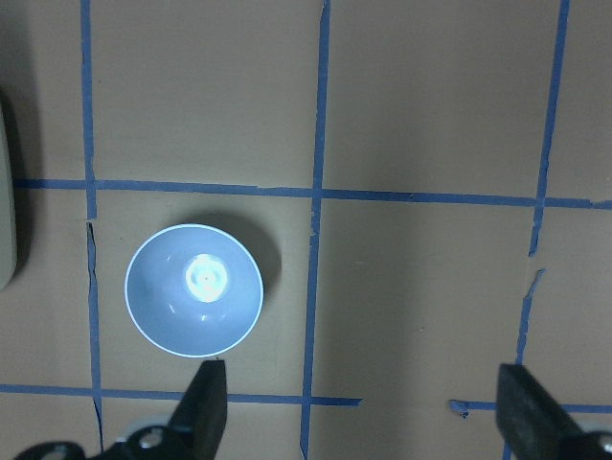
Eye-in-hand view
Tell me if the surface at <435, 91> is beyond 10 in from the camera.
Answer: Yes.
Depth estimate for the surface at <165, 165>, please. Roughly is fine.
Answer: Roughly 19 in.
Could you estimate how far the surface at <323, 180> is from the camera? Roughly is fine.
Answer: Roughly 19 in.
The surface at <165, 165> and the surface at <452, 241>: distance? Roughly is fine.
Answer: Roughly 13 in.
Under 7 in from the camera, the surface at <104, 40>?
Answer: No.
